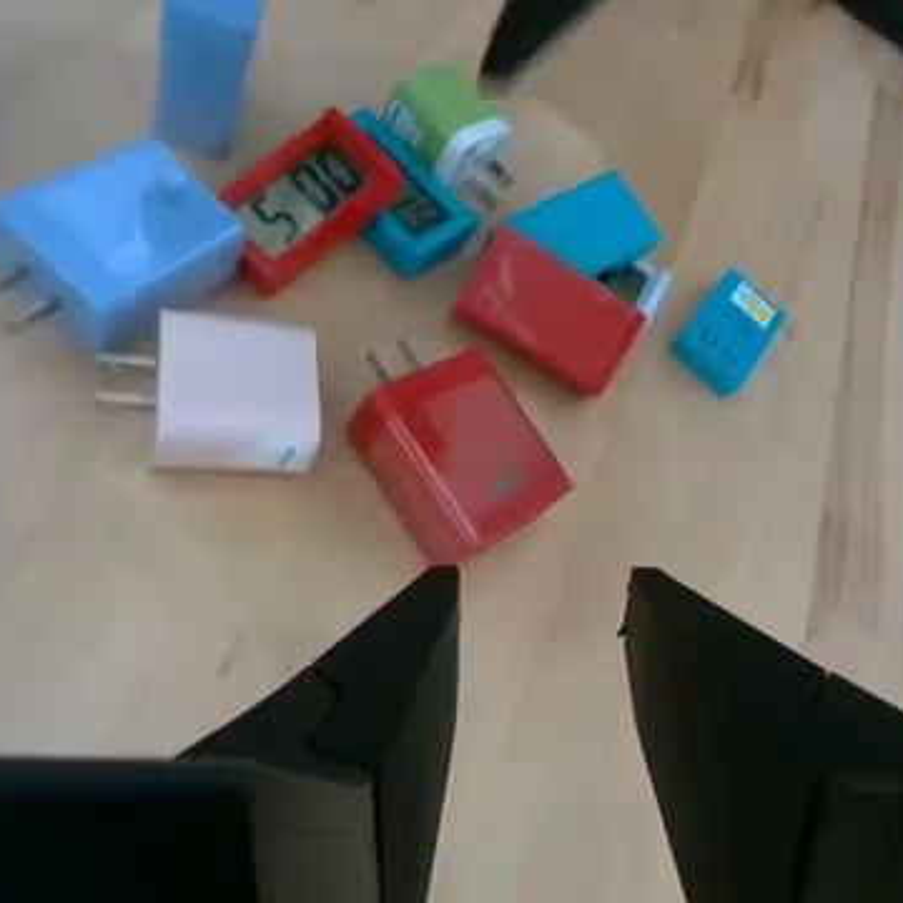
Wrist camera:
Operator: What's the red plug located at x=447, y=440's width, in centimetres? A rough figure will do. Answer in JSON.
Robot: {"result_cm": 5}
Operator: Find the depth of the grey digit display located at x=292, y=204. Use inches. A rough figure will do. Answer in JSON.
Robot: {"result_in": 11}
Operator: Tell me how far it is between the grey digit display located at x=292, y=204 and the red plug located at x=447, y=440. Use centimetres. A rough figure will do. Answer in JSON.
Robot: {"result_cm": 10}
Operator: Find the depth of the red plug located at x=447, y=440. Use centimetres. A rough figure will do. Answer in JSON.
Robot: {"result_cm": 24}
